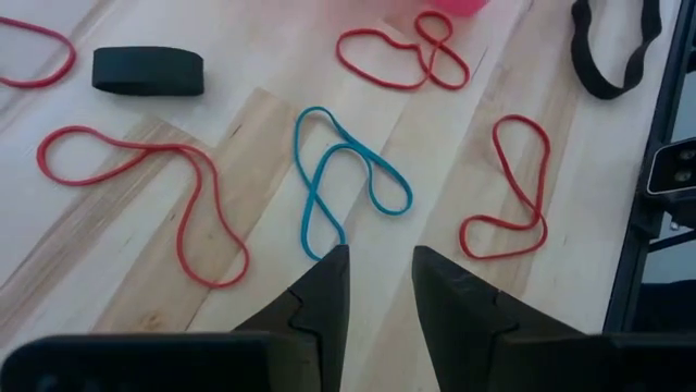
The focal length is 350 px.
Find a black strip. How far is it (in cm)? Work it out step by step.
Location: (134, 70)
Edge pixels: (148, 47), (148, 95)
Size in the image = 95 - 47 = 48 px
True size ≈ 2.5 cm
Distance from the camera = focal length * true size / size in the image = 350 * 2.5 / 48 = 18.2 cm
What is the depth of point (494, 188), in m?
0.239
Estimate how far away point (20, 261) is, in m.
0.170
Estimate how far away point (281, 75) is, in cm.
22.2
